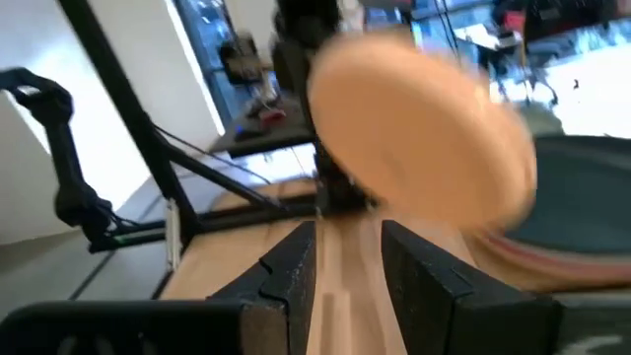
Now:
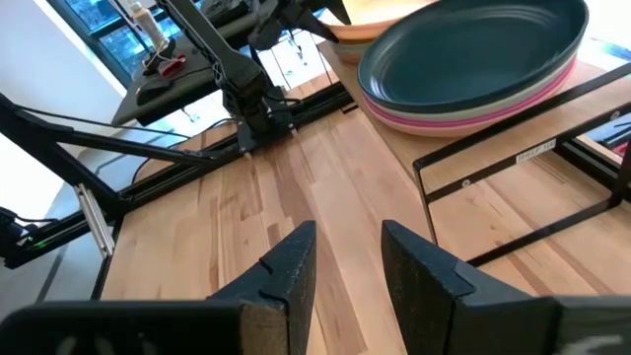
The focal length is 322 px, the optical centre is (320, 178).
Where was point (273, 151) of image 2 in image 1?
[345, 220]
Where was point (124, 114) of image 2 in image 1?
[219, 146]
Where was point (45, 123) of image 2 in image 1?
[169, 144]
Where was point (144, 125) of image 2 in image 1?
[233, 160]
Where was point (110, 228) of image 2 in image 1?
[181, 245]
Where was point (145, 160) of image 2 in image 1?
[223, 190]
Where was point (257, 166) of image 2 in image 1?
[327, 229]
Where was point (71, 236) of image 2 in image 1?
[144, 239]
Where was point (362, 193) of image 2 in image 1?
hidden
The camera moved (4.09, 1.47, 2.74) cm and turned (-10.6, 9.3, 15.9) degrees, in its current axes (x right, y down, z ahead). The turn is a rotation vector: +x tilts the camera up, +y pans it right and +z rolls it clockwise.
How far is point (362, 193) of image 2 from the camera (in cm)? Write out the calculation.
In image 1: hidden, so can't triangulate
Depth by eye ≈ 49.0 cm
